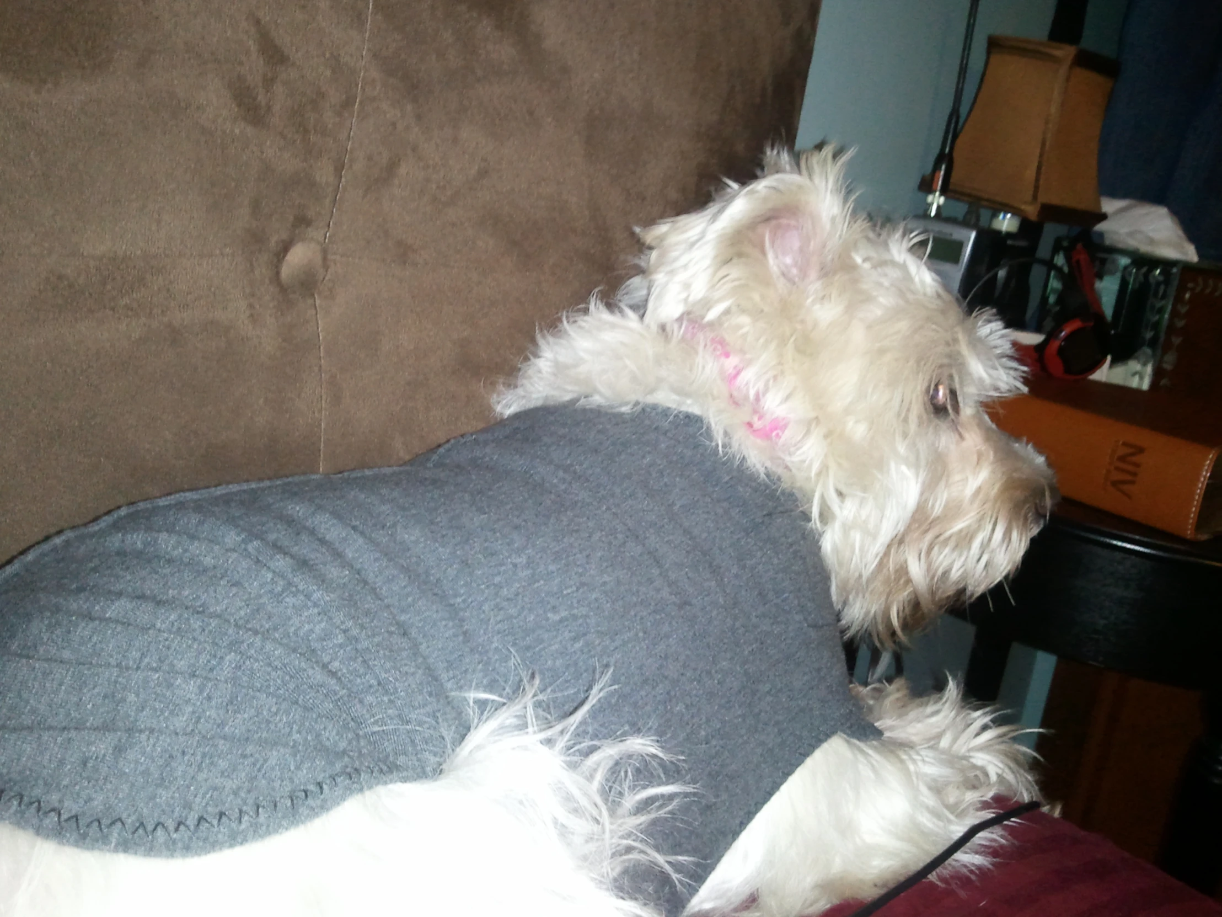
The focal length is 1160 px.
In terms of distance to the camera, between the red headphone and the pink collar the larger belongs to the red headphone.
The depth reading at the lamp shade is eighty-four centimetres.
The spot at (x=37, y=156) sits forty-eight centimetres from the camera.
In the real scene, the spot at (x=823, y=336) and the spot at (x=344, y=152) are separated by twenty-six centimetres, point to point.
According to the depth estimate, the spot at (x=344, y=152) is fifty-five centimetres from the camera.
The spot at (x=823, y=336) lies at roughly sixty-one centimetres from the camera.
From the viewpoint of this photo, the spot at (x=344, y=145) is fifty-five centimetres away.
